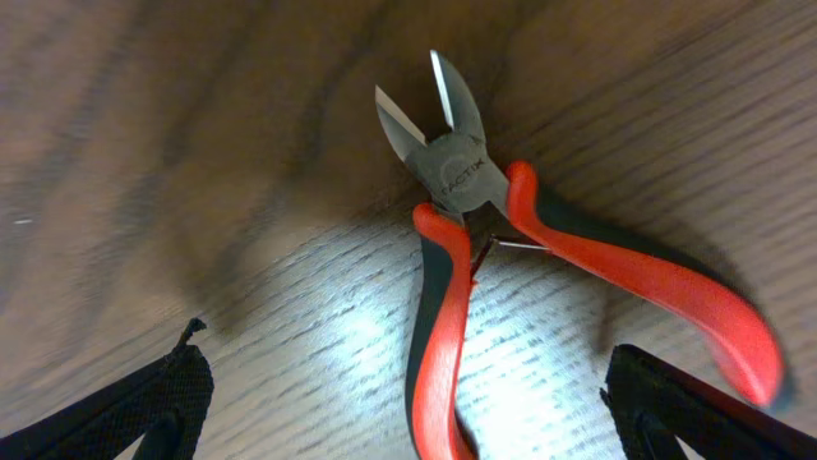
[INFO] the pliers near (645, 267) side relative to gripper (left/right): Right.
